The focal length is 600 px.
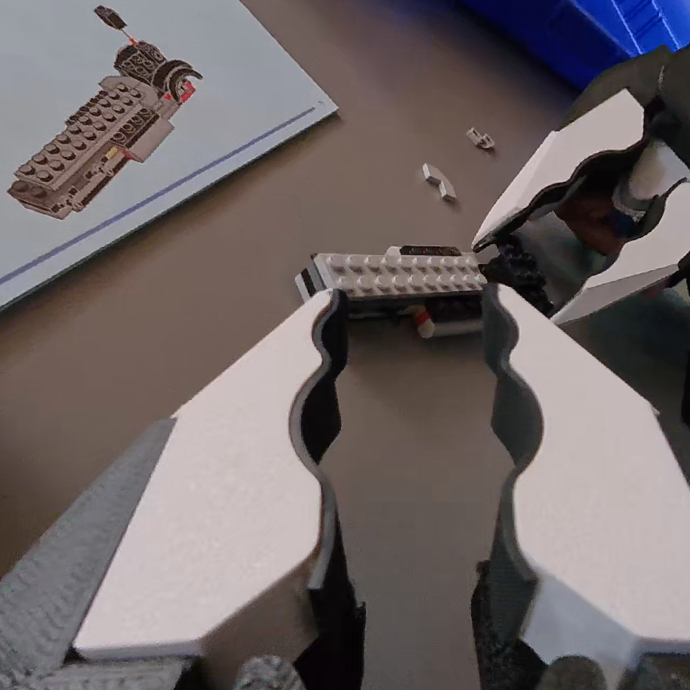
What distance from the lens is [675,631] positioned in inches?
2.32

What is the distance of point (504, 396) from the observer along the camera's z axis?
0.104 metres

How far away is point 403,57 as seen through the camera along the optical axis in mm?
331

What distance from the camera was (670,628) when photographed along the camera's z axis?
0.194 ft

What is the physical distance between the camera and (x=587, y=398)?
93 mm

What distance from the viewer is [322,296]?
0.128m

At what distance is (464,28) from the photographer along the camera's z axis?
1.354 feet

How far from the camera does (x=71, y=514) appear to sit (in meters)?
0.083

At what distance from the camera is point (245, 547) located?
0.075 meters
